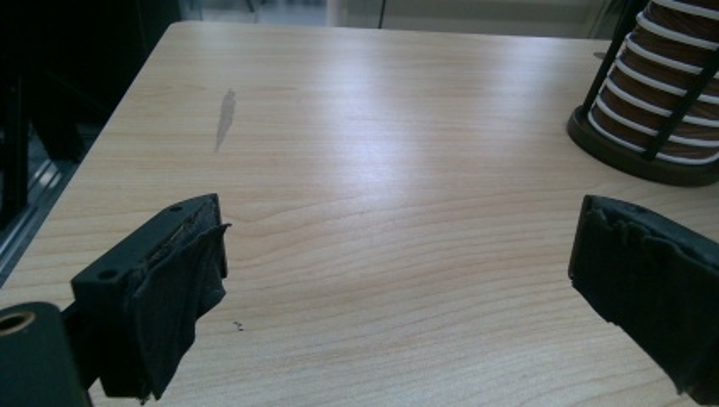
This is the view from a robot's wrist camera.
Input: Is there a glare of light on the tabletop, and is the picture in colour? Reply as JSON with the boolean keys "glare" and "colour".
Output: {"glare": true, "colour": true}
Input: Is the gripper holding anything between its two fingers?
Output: No, nothing is between them.
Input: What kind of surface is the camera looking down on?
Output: It is looking at a light tabletop with a wood-grain finish.
Input: which is nearer, the point at (358, 24) or the point at (428, 356)
Output: point at (428, 356)
Input: For the point at (624, 29) and the point at (99, 172), which is farther from the camera?
Output: point at (624, 29)
Input: At what distance from the camera does the point at (168, 350) appear? (in inches) Leave out the unit.
Output: 2.7
Input: For the point at (589, 97) and the black cup holder at (645, 161), how much farther from the camera is the first? (in inches) Leave out the unit.
Output: 1.6
